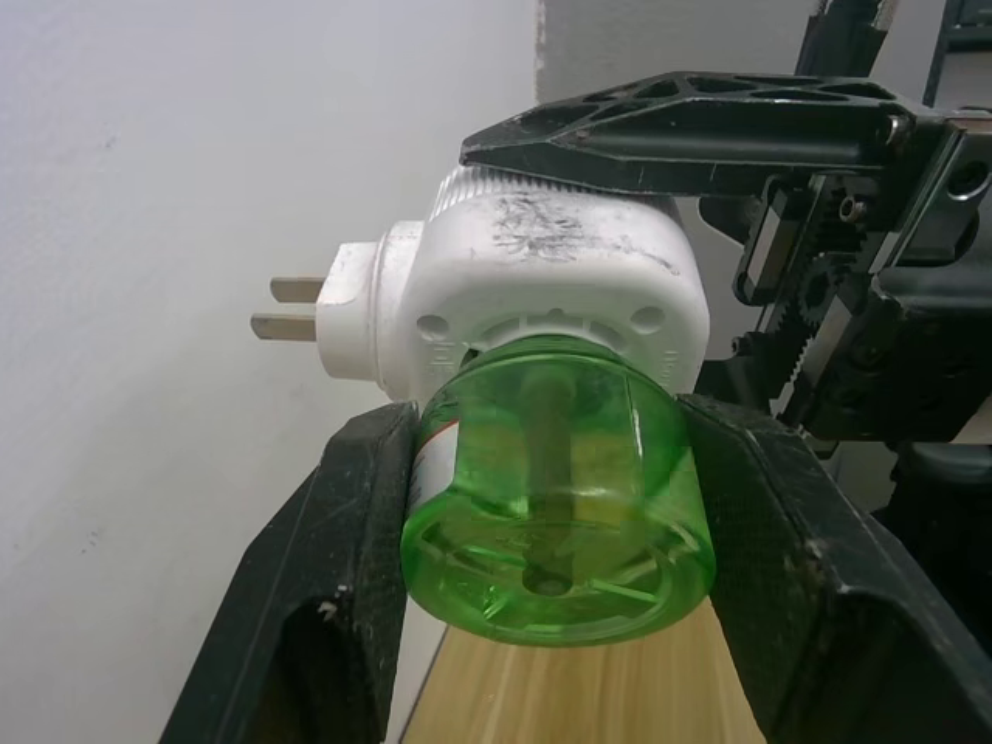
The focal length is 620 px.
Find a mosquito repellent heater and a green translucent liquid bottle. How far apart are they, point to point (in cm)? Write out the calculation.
Mosquito repellent heater: pixel (544, 265), depth ≈ 8.5 cm
Green translucent liquid bottle: pixel (557, 498), depth ≈ 6.9 cm
Offset across the image ≈ 2.9 cm
Depth offset = 8.5 − 6.9 = 1.6 cm
Straight-line distance = √(offset across the image² + depth offset²) = √(2.9² + 1.6²) = 3.3 cm
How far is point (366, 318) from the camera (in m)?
0.102
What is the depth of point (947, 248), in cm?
9.4
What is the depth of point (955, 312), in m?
0.093
